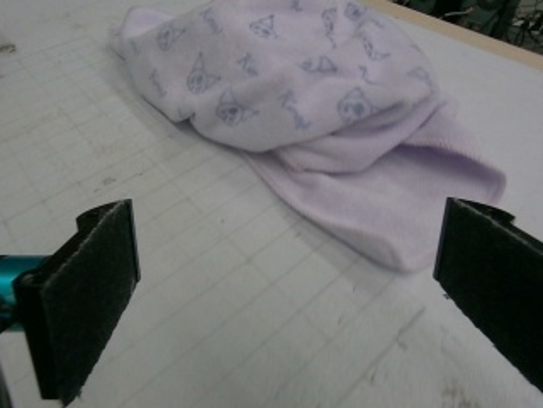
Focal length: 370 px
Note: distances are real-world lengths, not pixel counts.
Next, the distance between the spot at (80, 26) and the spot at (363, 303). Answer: It comes to 39.1 centimetres.
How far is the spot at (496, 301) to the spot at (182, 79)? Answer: Looks like 24.3 centimetres.
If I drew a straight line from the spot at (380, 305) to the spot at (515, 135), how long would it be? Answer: About 17.5 centimetres apart.
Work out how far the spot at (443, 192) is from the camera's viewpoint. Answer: Depth: 22.8 centimetres.
